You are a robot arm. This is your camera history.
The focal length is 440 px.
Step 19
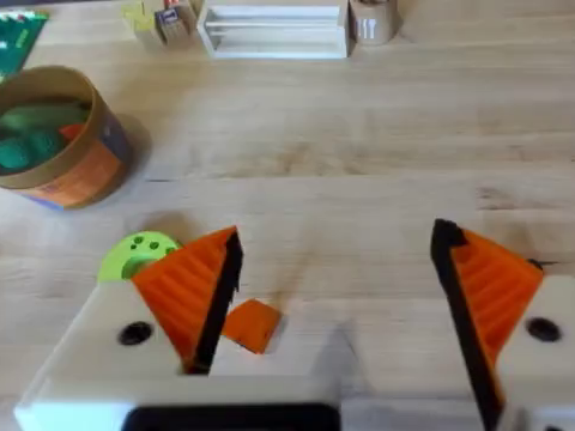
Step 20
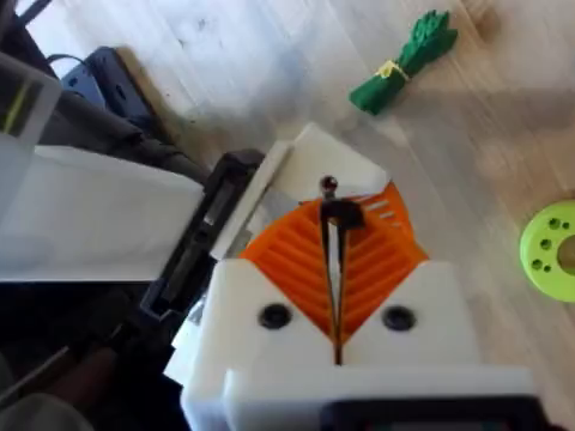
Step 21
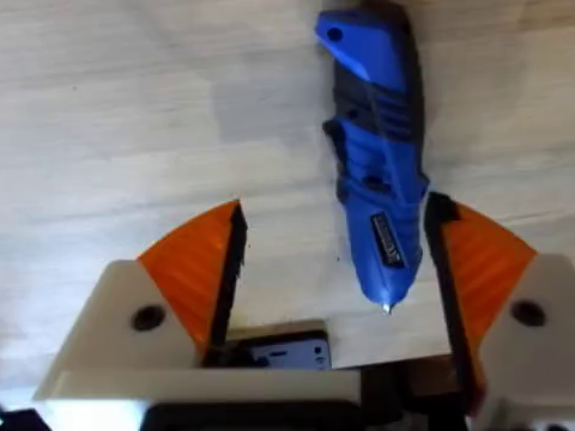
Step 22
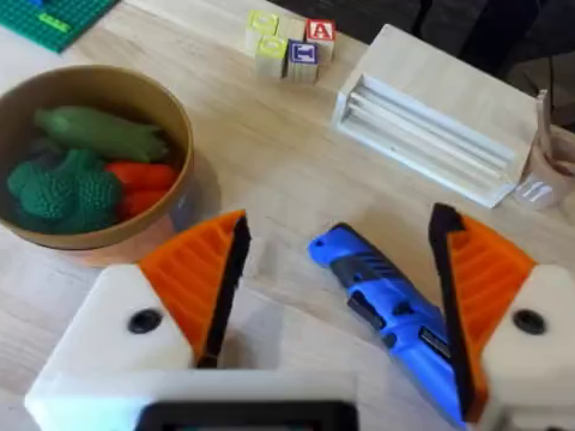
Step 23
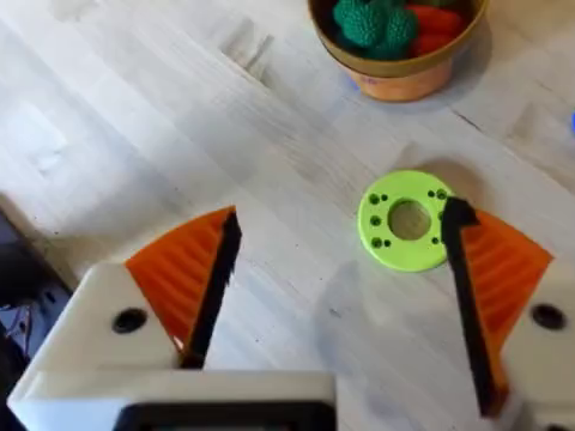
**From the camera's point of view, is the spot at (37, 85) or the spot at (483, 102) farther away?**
the spot at (37, 85)

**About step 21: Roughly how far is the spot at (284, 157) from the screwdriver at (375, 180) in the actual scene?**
6.5 cm

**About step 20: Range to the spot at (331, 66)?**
38.9 cm

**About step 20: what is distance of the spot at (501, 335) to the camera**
39.7 cm

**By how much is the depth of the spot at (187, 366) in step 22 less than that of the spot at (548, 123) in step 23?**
26.8 cm

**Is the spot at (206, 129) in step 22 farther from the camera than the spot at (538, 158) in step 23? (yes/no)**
yes

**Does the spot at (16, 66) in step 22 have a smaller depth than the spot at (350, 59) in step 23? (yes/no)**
no

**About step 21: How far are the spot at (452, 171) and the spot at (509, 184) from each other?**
4.8 cm

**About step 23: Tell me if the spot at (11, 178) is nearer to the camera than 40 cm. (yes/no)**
no

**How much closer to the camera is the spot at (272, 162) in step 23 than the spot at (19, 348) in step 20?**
80.4 cm

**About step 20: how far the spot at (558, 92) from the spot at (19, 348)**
137.7 cm

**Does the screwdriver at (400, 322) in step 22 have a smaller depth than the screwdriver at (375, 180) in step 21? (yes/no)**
no

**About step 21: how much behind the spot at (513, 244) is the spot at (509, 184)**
17.8 cm

